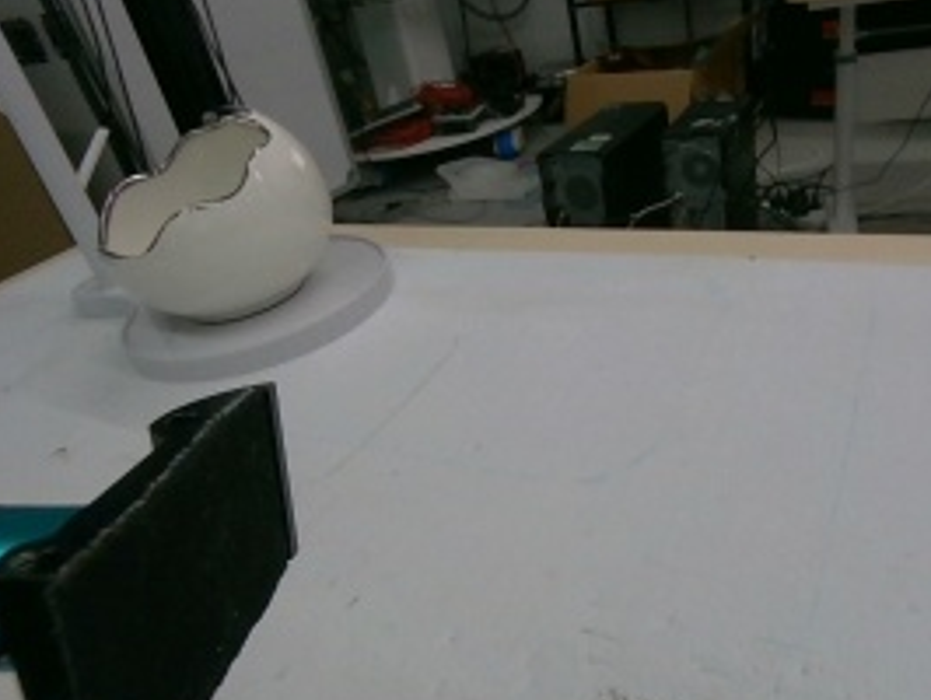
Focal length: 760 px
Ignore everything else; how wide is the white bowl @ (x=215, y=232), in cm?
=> About 12.2 centimetres.
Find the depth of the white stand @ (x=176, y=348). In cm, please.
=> The camera is 43.4 centimetres from the white stand @ (x=176, y=348).
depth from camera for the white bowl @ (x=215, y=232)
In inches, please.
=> 15.7 inches, roughly.
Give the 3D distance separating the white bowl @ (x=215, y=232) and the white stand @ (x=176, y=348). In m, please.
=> That's roughly 0.079 metres.
